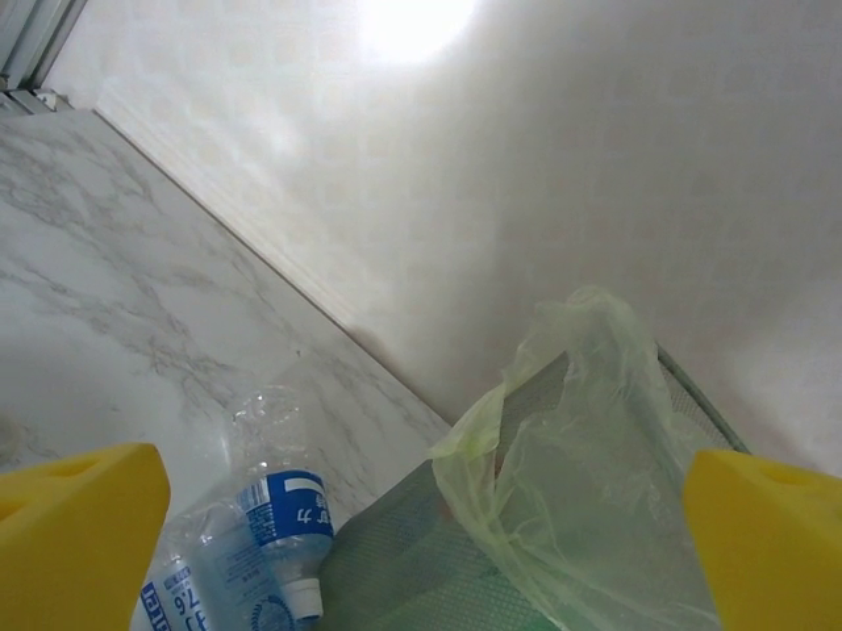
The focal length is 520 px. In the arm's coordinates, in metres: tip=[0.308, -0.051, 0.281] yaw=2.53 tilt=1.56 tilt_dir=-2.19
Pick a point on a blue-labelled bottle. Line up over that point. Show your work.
Blue-labelled bottle: pixel (282, 498)
Where the gripper would land: below the picture
Error right in the picture ≈ 0.076 m
Error up in the picture ≈ 0.162 m
Picture right, in the arm's axes = (cos(yaw), sin(yaw)) = (cos(2.53), sin(2.53)) = (-0.819, 0.574)
Picture up, in the arm's axes = (-sin(yaw), cos(yaw)) = (-0.574, -0.819)
Move = error right * picture right + error up * picture up = 0.076 * (-0.819, 0.574) + 0.162 * (-0.574, -0.819) = (-0.155, -0.089) m
New position = tip + move = (0.308, -0.051) + (-0.155, -0.089) = (0.153, -0.140) m
Length of the move = sqrt((-0.155)^2 + (-0.089)^2) = 0.179 m
Lined up to begin with (within 0.02 m)? 0.179 >= 0.02, so no
